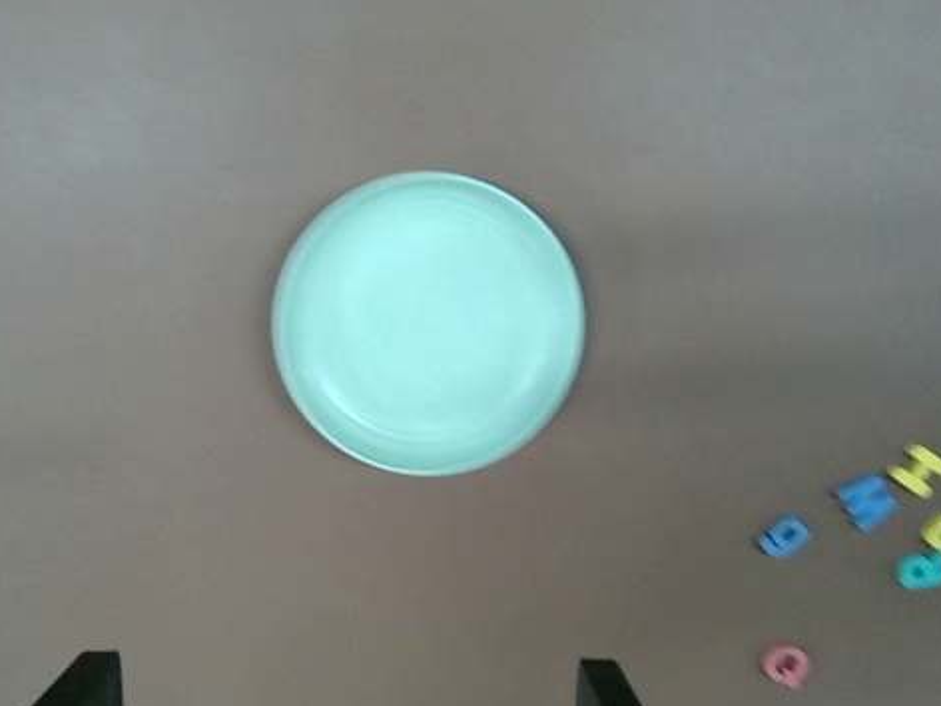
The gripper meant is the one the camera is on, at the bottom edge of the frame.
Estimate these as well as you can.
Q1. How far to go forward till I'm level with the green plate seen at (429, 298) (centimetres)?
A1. Approximately 36.5 cm.

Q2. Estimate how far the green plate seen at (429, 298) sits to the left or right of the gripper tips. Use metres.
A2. Right 0.030 m.

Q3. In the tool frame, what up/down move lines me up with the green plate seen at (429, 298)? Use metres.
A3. Up 0.102 m.

